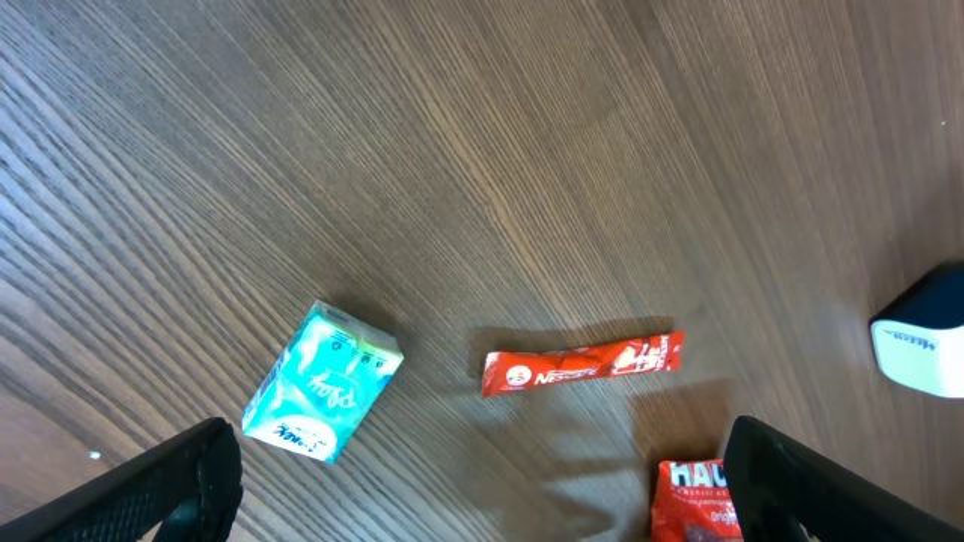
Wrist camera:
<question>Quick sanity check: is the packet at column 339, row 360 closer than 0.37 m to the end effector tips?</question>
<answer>yes</answer>
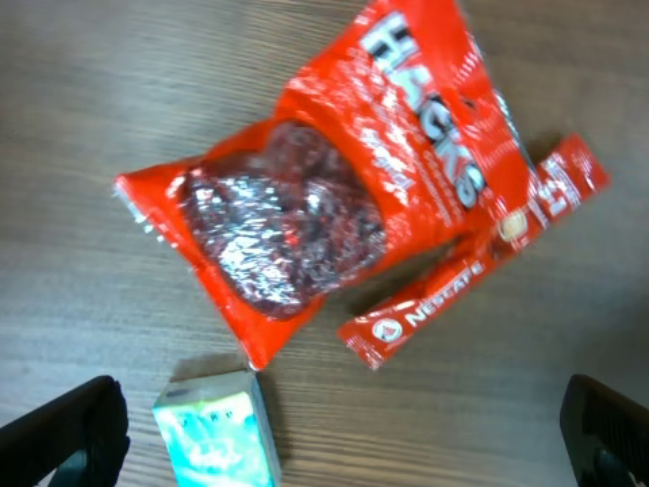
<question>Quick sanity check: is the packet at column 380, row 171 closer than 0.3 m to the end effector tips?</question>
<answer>yes</answer>
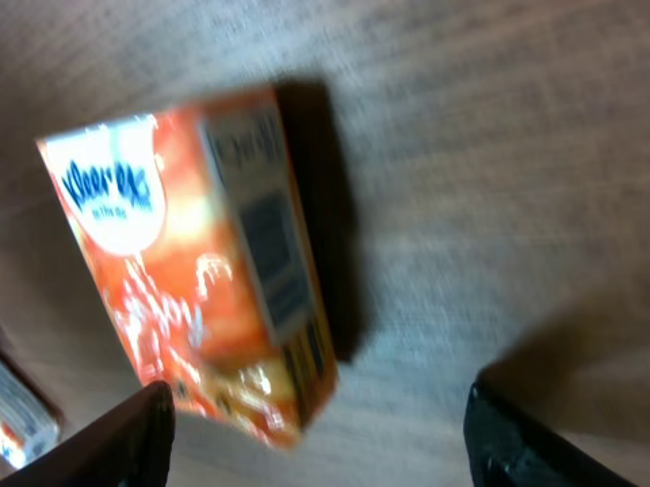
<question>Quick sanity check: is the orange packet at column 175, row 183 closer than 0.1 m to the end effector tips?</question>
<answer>yes</answer>
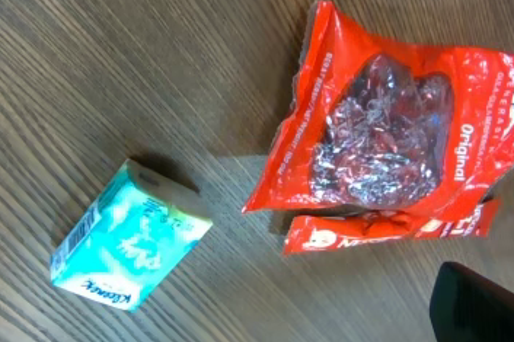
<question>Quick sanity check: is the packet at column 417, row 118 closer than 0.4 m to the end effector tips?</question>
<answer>yes</answer>
